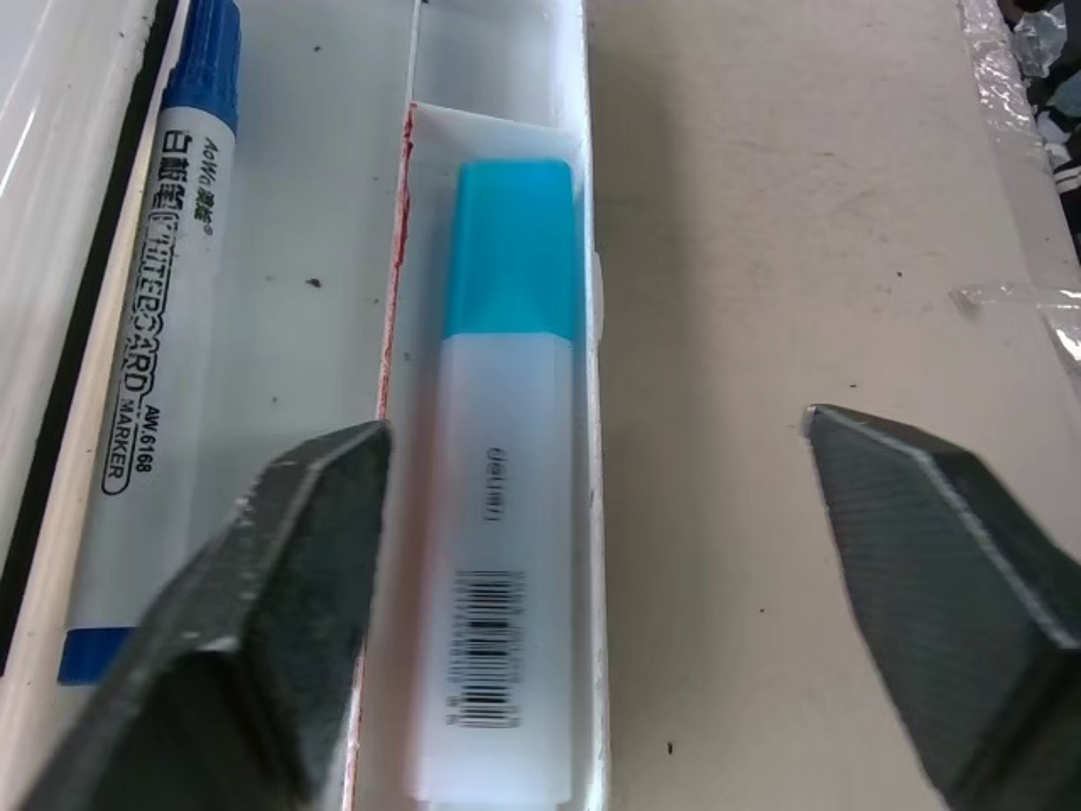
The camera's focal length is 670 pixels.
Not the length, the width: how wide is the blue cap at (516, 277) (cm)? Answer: 2.2
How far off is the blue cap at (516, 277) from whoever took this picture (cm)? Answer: 11.8
